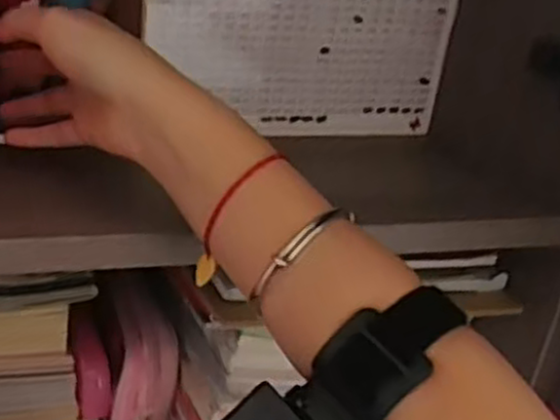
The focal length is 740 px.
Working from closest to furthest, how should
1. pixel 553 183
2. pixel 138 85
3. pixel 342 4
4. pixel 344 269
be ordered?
pixel 344 269
pixel 138 85
pixel 553 183
pixel 342 4

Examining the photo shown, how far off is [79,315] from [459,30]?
0.363 metres

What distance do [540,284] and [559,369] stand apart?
0.057 m

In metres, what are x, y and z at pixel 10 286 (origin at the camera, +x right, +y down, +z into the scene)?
(-0.193, 0.054, 0.507)

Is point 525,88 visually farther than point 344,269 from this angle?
Yes

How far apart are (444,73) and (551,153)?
0.443 ft

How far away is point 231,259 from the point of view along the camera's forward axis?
0.330 metres

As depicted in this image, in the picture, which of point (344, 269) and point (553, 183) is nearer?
point (344, 269)

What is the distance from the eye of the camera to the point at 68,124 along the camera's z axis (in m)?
0.416

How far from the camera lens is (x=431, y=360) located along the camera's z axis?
28.8 cm

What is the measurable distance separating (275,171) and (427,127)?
0.317m

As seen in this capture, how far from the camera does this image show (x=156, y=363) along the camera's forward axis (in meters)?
0.542

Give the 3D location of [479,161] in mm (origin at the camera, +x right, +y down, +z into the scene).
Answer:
(137, -32, 561)

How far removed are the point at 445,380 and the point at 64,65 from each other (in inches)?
8.72

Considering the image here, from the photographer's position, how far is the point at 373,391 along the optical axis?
285 mm

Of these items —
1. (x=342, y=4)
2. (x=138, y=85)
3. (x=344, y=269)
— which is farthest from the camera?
(x=342, y=4)

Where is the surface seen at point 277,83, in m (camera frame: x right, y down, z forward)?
(-0.005, -0.092, 0.564)

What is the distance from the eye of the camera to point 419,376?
0.285m

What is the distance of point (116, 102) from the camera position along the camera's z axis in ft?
1.132

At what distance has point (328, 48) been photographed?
1.858ft

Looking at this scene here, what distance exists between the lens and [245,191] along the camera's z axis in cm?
32.2
